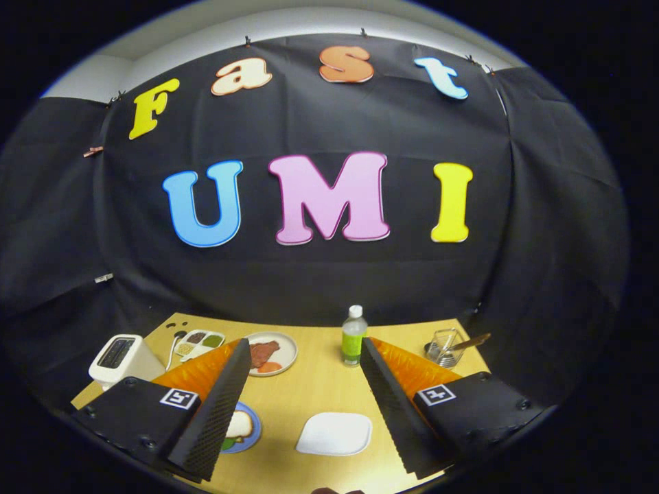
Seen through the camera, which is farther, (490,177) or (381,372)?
(490,177)

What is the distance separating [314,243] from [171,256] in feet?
1.901

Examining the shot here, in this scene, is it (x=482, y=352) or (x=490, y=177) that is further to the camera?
(x=482, y=352)

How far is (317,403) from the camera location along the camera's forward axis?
0.397 metres

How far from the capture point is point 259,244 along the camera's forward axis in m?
0.714

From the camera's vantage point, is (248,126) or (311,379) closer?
(311,379)

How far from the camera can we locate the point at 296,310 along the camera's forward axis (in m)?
0.783

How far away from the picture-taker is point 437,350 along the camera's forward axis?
0.476m

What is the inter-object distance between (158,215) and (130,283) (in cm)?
46.2

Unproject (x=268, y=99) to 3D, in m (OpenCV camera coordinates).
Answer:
(-0.185, -0.570, 0.578)

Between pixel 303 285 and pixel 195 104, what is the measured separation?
2.922 ft

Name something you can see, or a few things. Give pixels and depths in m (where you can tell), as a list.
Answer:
- green bottle (353, 336): 0.479 m
- white toaster (121, 358)
- blue plate (255, 436)
- white tray (333, 434)
- wooden table (315, 391): 0.437 m
- wire holder (445, 348)

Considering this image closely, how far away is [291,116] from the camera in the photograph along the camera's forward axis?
59.8 cm

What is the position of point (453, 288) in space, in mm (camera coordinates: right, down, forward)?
(481, 175, 761)

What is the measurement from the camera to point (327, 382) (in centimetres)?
46.9

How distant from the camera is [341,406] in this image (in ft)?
1.256

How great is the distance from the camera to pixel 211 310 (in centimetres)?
81.0

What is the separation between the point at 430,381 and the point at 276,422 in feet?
1.523
